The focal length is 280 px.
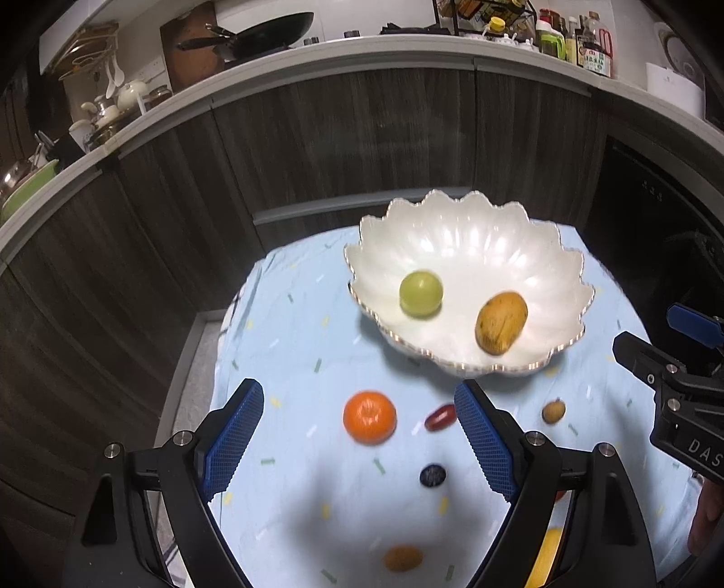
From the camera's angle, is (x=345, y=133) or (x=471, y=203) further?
(x=345, y=133)

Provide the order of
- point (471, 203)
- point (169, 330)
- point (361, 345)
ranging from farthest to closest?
point (169, 330) → point (471, 203) → point (361, 345)

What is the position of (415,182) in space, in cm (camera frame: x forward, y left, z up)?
(61.9, -13.7, 30.7)

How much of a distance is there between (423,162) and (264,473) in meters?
0.66

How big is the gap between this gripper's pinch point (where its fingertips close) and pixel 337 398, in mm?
138

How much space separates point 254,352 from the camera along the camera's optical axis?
30.0 cm

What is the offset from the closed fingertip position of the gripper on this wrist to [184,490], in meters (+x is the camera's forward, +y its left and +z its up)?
(-0.084, 0.042, -0.010)

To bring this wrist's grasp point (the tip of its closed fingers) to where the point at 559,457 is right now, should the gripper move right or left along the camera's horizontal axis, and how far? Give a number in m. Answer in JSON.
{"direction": "right", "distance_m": 0.058}

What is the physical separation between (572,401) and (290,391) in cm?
29.2

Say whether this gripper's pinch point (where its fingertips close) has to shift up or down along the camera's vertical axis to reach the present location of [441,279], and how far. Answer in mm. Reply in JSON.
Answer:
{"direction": "up", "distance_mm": 71}

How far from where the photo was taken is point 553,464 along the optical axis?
54mm

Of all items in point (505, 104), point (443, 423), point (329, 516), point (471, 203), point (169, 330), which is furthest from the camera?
point (169, 330)

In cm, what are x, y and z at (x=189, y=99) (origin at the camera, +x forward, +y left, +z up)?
(39.8, 37.4, 46.2)

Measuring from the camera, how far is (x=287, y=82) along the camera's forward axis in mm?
425

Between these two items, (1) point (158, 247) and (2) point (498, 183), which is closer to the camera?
(2) point (498, 183)

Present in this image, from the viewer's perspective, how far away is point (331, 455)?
220 millimetres

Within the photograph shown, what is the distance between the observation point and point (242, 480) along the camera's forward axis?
204 mm

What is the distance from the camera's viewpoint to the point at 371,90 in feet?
1.48

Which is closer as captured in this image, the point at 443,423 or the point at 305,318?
the point at 443,423

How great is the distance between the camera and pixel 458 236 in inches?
14.60

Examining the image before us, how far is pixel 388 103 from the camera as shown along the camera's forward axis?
0.47 m

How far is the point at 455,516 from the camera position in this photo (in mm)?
169

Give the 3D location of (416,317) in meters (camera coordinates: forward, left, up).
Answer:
(0.305, -0.064, -0.010)

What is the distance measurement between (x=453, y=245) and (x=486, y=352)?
0.581ft

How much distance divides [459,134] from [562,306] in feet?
1.56

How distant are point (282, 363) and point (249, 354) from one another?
0.144ft

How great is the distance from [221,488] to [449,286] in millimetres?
319
